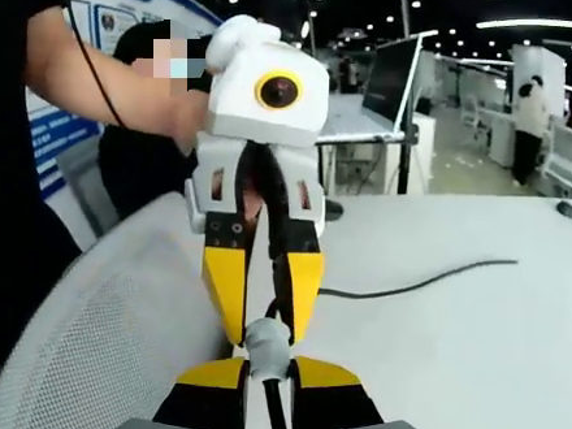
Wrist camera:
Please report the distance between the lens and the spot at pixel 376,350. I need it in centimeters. It's 27.9 cm away.
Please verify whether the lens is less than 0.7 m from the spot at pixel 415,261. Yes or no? yes
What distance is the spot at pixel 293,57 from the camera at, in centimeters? About 13.9 cm from the camera.
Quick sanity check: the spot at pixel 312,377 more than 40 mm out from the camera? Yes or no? yes
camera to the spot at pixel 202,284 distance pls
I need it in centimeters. Looks like 33.3 cm.
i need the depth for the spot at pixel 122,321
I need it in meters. The spot at pixel 122,321 sits about 0.215 m away.
